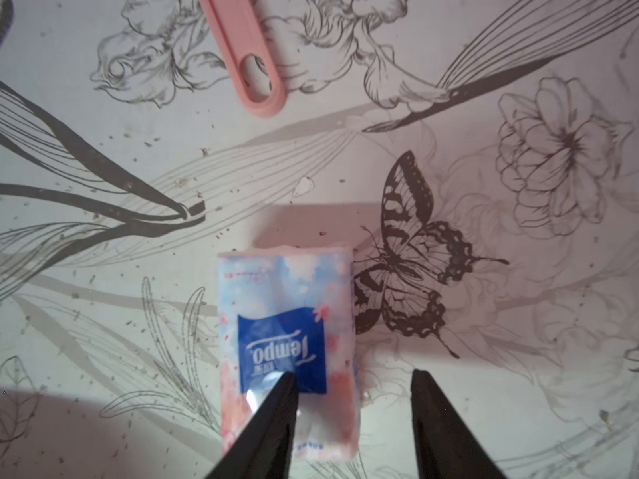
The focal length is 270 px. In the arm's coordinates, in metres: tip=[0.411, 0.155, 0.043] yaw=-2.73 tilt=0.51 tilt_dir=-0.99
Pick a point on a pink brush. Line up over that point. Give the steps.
Pink brush: pixel (234, 24)
Where the gripper would land: (357, 383)
Gap right in the image ≈ -0.061 m
Gap up in the image ≈ 0.147 m
Image right, in the arm's axes = (cos(yaw), sin(yaw)) = (cos(-2.73), sin(-2.73)) = (-0.916, -0.400)
Image up, in the arm's axes = (-sin(yaw), cos(yaw)) = (0.400, -0.916)
Move = gap right × image right + gap up × image up = -0.061 × (-0.916, -0.400) + 0.147 × (0.400, -0.916) = (0.115, -0.110) m
New position = tip + move = (0.411, 0.155) + (0.115, -0.110) = (0.526, 0.045) m
Distance to move = √(0.115² + (-0.110)²) = 0.159 m
Lined up before the move (within 0.02 m)? 0.159 ≥ 0.02, so no
